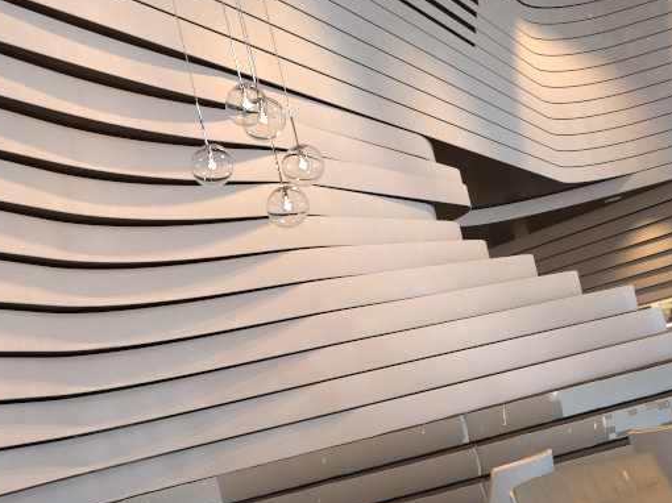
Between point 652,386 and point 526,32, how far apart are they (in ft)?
22.7

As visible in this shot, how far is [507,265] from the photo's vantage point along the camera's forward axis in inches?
301

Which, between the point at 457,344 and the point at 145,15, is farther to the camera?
the point at 457,344

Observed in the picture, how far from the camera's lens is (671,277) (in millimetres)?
14374

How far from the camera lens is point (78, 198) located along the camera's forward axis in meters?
5.01

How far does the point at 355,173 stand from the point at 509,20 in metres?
5.83

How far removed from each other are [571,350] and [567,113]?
6.66 m

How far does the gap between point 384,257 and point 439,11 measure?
371cm

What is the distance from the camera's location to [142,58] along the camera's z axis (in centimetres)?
534

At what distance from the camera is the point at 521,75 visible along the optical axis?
40.4 ft

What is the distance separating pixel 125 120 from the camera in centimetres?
522

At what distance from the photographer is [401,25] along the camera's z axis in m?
8.90

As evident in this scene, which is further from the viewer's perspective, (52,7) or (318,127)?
(318,127)

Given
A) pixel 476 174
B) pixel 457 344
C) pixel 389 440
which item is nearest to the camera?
pixel 389 440

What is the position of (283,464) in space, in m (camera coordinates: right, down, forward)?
(-0.27, 1.12, 6.07)

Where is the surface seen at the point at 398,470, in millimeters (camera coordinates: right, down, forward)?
(336, 1160, 6105)

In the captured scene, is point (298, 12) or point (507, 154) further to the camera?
point (507, 154)

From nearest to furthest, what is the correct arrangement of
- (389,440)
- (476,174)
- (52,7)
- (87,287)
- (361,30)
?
(52,7) → (87,287) → (389,440) → (361,30) → (476,174)

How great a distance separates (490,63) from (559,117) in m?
2.33

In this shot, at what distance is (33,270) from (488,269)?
3481mm

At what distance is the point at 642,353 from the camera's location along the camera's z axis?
7.31m

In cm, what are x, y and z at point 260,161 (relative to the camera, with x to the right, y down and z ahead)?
(-40, -46, 621)

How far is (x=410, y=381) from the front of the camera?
6486 mm
